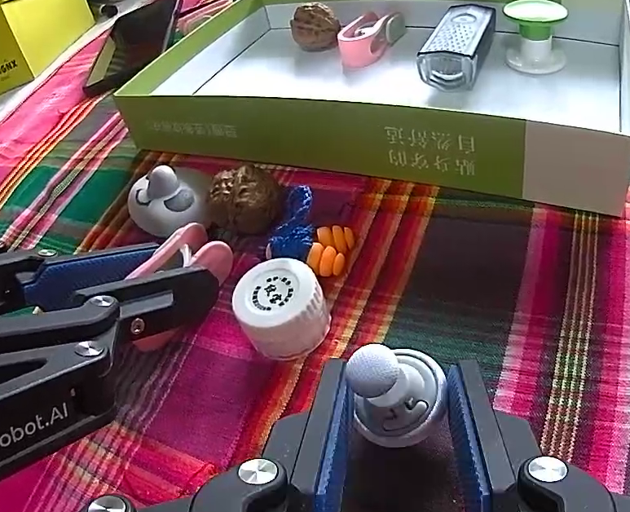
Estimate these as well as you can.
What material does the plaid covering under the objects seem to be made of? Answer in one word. Fabric
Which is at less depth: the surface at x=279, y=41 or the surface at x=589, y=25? The surface at x=589, y=25 is closer.
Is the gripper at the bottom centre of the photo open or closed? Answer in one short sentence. The gripper is open, with its jaws apart.
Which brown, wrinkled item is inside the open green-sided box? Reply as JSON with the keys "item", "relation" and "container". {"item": "walnut", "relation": "in", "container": "green-sided box"}
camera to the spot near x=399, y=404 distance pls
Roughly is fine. Approximately 11cm.
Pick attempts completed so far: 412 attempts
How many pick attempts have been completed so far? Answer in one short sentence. 412 pick attempts have been completed so far.
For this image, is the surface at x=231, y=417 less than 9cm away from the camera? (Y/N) N.
